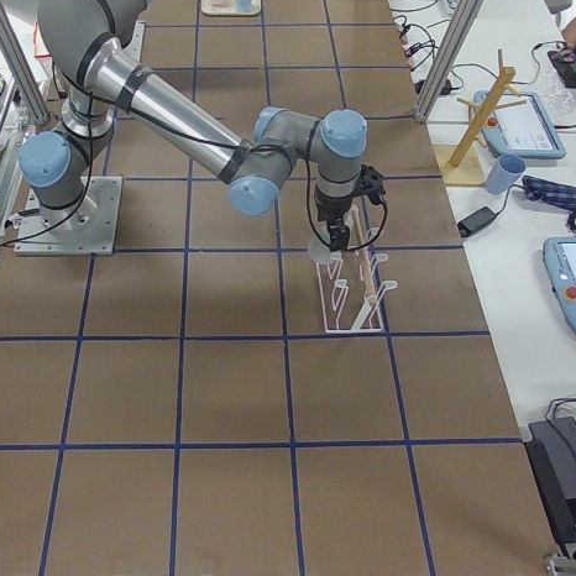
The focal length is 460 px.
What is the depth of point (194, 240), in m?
1.20
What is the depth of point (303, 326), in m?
1.07
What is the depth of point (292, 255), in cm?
117.0
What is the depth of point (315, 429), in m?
0.96
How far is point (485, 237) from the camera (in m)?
1.28
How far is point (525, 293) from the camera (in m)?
1.20
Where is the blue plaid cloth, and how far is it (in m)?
(565, 198), 1.305 m
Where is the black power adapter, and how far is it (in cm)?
(485, 215), 129.9 cm
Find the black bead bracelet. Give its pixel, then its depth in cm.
(571, 219), 130.7 cm
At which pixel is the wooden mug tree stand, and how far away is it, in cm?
(462, 163), 140.0 cm
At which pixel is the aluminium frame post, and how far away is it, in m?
(456, 40), 1.169 m
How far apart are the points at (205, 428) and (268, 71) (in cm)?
116.6
